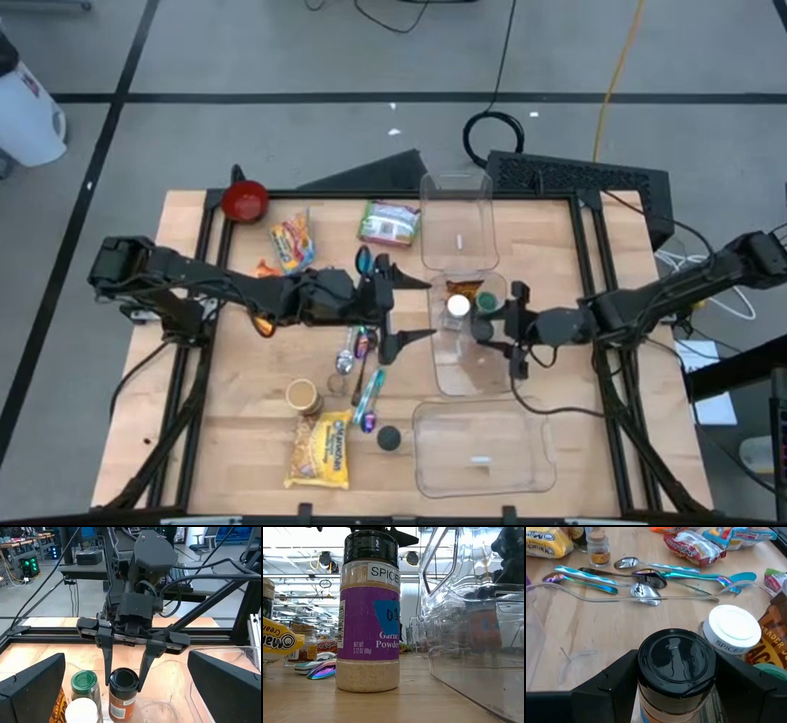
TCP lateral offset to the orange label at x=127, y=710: right: 1.9 cm
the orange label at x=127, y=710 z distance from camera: 28.1 cm
